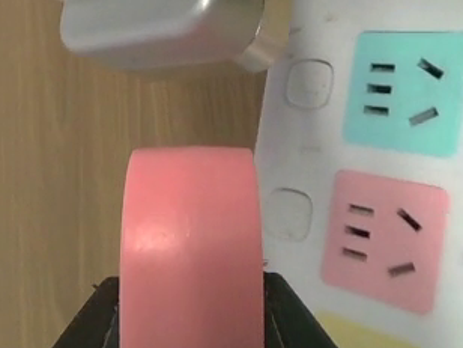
Question: Looking from the bottom of the picture upward, is the power strip located at 405,100 seen later than the pink socket block located at 388,222?
Answer: yes

Question: For a person standing where the camera is and facing the same way, which hand, left or right, is nearer to the pink socket block located at 388,222?
Answer: right

Question: If fog creeps into the image from the top edge, which of the power strip located at 405,100 or the pink socket block located at 388,222 is swallowed first?
Answer: the power strip

